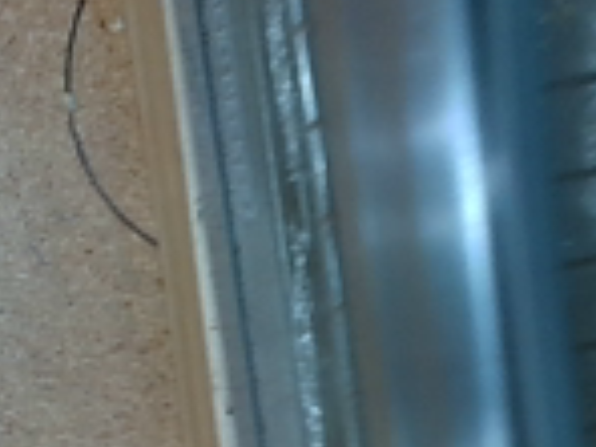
Which is the closer of the two, the surface at (x=513, y=227) or the surface at (x=70, y=436)?
1. the surface at (x=513, y=227) 2. the surface at (x=70, y=436)
Answer:
1
Determine whether the surface at (x=324, y=18) is positioned at a distance of less than 0.2 m from the camera.
1. No 2. Yes
Answer:
2
If I'm looking through this camera, how far away is the surface at (x=10, y=384)?
1. 0.193 m 2. 0.357 m
Answer:
2
Tell me how far into the scene the surface at (x=42, y=436) sits, measured from the camera.
1. 0.363 m 2. 0.525 m 3. 0.760 m
Answer:
1
If I'm looking through this camera, how far away is the surface at (x=416, y=235)?
1. 0.110 m 2. 0.173 m 3. 0.069 m 4. 0.044 m
Answer:
1
Length of the straight line joining the surface at (x=324, y=18) and the surface at (x=14, y=58)?
1. 0.241 m 2. 0.165 m
Answer:
1
What's the distance between the surface at (x=70, y=436) and the surface at (x=10, y=384)?
1. 0.012 m 2. 0.025 m
Answer:
2
